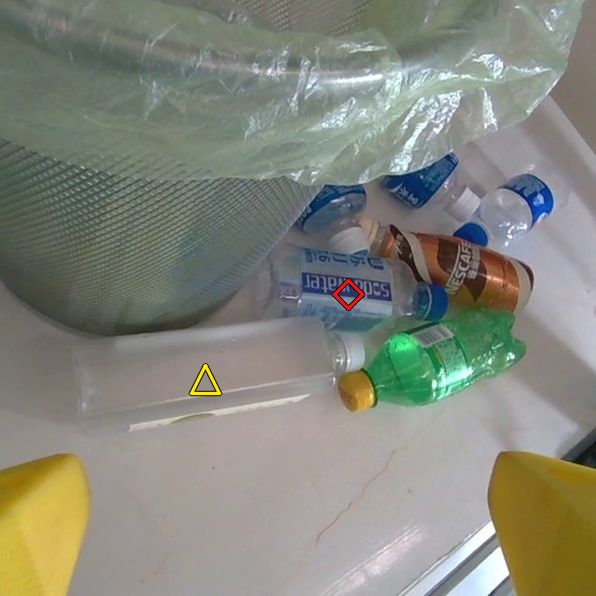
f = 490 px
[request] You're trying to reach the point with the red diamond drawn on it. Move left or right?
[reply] Right.
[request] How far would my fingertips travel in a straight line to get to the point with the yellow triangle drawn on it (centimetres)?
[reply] 24.1 cm.
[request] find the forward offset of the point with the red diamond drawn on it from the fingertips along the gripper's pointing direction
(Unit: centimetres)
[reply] 26.4 cm.
